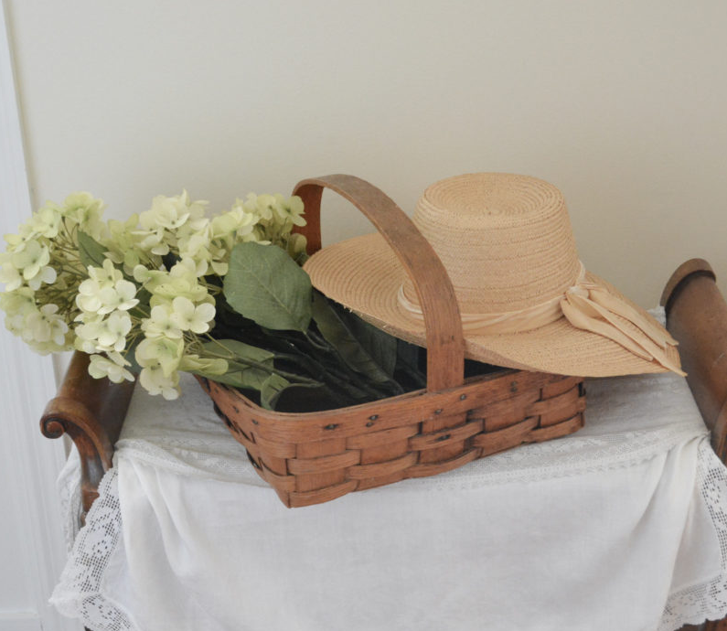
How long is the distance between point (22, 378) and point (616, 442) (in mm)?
988

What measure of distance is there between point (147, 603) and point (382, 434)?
0.38 metres

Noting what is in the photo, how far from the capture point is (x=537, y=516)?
1195 mm

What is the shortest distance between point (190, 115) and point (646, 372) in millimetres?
793

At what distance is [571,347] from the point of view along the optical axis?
3.93 feet

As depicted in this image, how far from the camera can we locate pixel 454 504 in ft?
3.91

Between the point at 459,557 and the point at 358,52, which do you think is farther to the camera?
the point at 358,52

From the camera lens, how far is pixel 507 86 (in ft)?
4.99

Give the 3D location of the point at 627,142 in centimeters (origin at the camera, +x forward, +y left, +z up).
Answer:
(155, -42, 27)

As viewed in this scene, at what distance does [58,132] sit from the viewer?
153 cm

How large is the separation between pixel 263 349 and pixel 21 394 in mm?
637

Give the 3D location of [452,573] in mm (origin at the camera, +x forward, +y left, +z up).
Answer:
(1221, -111, -324)

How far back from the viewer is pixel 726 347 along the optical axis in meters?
1.30

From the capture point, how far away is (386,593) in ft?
4.05

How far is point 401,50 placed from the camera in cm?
150

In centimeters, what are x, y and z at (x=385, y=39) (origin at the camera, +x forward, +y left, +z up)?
(149, -3, 41)

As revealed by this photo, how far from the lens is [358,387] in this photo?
4.11 ft

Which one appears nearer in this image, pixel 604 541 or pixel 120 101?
pixel 604 541

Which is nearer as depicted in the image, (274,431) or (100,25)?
(274,431)

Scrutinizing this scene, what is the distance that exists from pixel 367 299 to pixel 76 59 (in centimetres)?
60

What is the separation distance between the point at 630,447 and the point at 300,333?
17.8 inches
